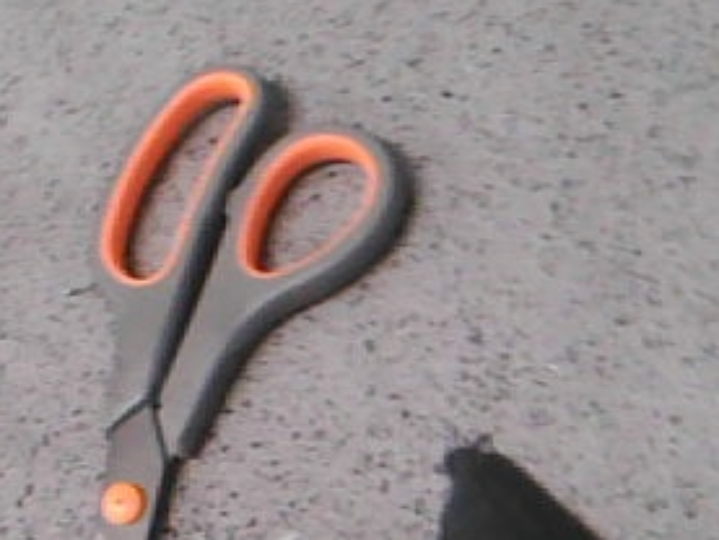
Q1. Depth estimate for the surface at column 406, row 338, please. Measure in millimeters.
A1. 303 mm

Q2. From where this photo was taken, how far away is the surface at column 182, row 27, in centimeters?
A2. 36.6 cm

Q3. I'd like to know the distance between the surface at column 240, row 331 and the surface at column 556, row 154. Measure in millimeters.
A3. 88 mm

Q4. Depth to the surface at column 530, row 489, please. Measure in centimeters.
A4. 10.9 cm

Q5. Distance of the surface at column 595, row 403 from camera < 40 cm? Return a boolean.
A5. true

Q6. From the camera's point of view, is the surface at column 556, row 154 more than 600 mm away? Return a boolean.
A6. false

